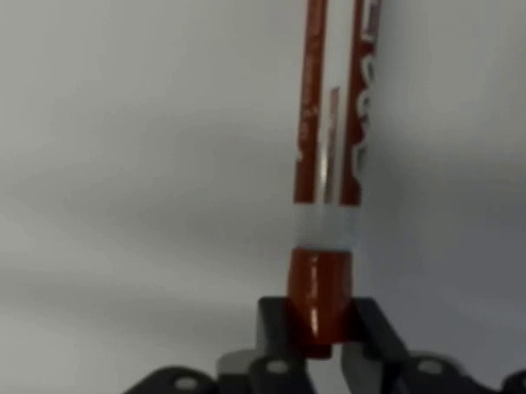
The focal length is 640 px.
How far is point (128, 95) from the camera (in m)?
0.18
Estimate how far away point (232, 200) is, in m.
0.20
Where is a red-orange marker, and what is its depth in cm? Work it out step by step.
Position in the image: (327, 95)
Edge pixels: (299, 152), (364, 157)
Size in pixels = sqrt((364 - 299)**2 + (157 - 152)**2) = 65 px
True size ~ 1.5 cm
Depth = focal length * true size / size in pixels = 640 * 1.5 / 65 = 14.8 cm
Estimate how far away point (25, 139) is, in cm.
18.8
